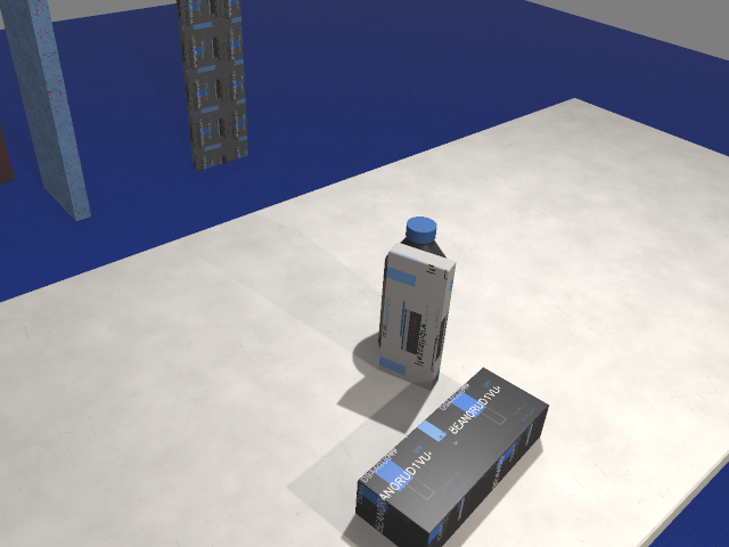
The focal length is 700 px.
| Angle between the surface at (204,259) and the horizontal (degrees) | 0° |
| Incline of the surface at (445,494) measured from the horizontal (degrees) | 0° |
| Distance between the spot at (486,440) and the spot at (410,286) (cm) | 15.6 cm |
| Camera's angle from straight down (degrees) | 55° |
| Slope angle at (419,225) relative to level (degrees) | 1° |
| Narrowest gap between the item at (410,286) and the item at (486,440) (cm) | 4.0 cm |
